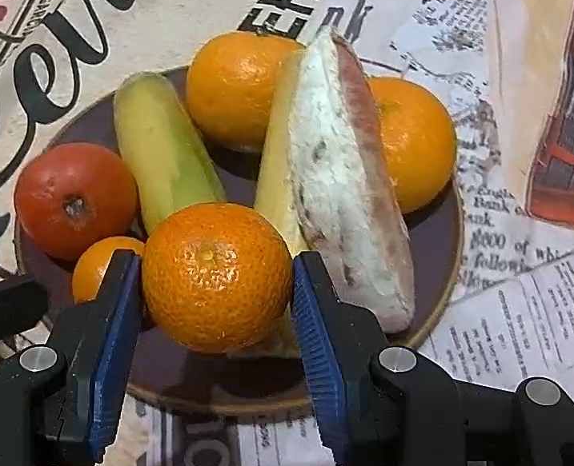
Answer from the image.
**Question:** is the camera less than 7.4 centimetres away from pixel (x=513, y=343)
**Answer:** No.

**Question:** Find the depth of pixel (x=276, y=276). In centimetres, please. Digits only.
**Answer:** 11.2

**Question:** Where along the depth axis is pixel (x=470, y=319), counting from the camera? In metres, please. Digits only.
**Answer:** 0.189

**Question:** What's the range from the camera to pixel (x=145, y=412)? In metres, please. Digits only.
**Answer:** 0.175

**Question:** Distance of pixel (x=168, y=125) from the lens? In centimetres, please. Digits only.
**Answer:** 20.2

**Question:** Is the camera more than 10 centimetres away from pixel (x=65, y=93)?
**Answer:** Yes.

